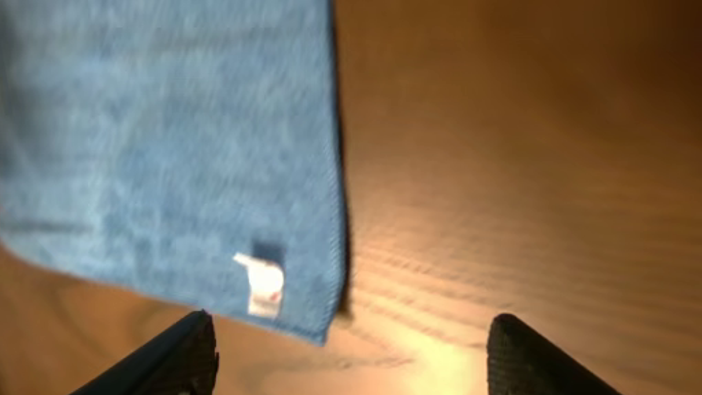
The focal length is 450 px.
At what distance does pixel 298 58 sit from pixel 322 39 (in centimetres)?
1.5

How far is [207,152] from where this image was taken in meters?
0.23

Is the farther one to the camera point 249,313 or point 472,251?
point 249,313

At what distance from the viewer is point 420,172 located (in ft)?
0.60

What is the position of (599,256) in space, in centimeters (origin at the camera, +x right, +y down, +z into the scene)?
(8.9, 2.1, 15.9)

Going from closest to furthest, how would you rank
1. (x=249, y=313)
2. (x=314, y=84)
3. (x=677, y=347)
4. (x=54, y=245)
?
1. (x=677, y=347)
2. (x=314, y=84)
3. (x=249, y=313)
4. (x=54, y=245)

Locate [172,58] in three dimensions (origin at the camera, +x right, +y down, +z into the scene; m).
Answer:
(-0.094, -0.074, 0.233)

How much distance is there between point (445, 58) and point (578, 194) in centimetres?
7.0

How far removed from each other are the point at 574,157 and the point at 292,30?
12.8 centimetres

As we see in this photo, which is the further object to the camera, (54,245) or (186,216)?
(54,245)

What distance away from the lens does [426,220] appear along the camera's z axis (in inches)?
7.37

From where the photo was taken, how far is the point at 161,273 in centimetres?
26.6

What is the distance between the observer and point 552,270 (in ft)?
0.55

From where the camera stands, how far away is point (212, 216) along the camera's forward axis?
238mm

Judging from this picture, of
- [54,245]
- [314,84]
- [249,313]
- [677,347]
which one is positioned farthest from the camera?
[54,245]

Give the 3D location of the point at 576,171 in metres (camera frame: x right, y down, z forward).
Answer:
(0.080, -0.009, 0.158)

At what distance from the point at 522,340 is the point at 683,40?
119 millimetres

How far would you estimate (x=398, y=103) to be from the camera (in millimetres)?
183

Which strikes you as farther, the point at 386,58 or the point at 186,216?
the point at 186,216

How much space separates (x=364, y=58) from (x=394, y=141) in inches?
1.46

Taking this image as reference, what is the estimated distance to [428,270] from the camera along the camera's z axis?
0.625ft

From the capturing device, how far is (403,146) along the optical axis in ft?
0.61

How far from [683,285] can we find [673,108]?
0.06 metres
